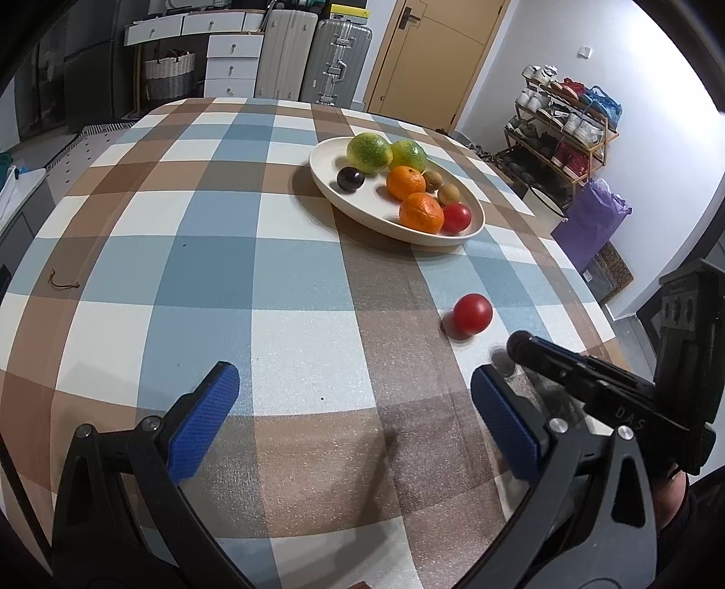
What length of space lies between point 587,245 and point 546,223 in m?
0.288

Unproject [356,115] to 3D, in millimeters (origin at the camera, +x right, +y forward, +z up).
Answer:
(3, 551, 381)

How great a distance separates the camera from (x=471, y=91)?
6.546 feet

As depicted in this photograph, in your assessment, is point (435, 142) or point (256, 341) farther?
point (435, 142)

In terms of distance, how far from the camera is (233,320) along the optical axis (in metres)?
0.169

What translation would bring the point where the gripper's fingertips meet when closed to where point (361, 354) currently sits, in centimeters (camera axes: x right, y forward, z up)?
(0.5, 5.0, -1.2)

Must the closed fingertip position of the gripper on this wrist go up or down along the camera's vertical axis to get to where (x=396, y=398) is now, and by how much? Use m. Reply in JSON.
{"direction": "down", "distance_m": 0.038}

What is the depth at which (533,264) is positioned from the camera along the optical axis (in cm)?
33.4

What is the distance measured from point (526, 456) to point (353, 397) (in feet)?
0.370

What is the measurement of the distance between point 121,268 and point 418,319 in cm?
24.3

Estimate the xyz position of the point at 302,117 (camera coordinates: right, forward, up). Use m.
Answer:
(-0.101, 0.458, 0.317)

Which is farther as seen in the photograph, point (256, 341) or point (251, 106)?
point (251, 106)

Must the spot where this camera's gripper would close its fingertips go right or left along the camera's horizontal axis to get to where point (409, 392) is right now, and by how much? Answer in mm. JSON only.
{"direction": "right", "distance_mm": 36}

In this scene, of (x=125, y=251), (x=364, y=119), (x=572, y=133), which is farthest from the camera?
(x=572, y=133)

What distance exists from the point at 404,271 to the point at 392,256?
0.77 inches

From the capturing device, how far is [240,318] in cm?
17.2

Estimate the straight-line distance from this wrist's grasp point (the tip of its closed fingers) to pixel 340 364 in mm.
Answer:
45

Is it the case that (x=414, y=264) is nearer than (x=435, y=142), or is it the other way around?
(x=414, y=264)

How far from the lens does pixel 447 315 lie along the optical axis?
226mm

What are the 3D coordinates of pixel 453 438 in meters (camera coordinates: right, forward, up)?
(0.065, 0.155, -0.102)

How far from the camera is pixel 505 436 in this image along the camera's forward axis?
0.076 metres

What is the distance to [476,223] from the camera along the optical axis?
307 mm

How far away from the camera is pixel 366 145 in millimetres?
305

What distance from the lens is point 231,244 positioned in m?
0.210

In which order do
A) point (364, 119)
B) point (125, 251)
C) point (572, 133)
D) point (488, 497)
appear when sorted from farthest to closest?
1. point (572, 133)
2. point (364, 119)
3. point (125, 251)
4. point (488, 497)

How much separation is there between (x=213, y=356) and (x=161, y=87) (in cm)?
213.9

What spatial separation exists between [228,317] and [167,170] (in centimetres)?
22.5
